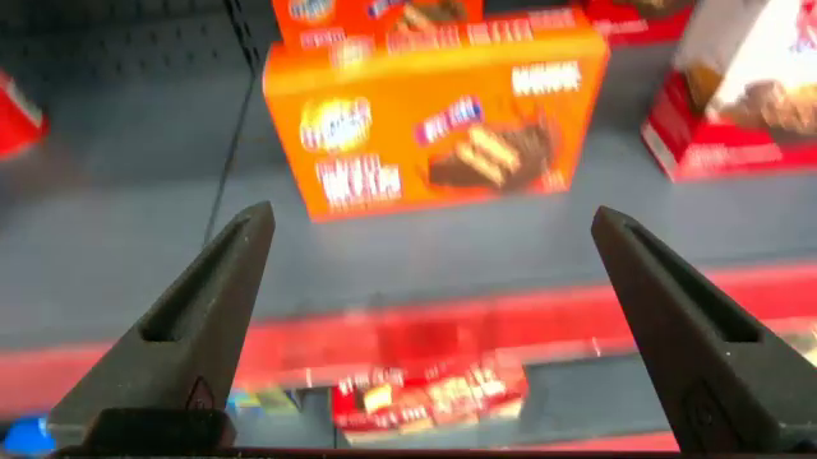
Along its longest axis, how long is the orange rectangular cardboard box at x=435, y=119 in centimeters? Format: JSON

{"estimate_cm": 18.8}

From this vantage point, how far off is the orange rectangular cardboard box at x=435, y=119 in centimeters? Format: JSON

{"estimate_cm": 24.8}

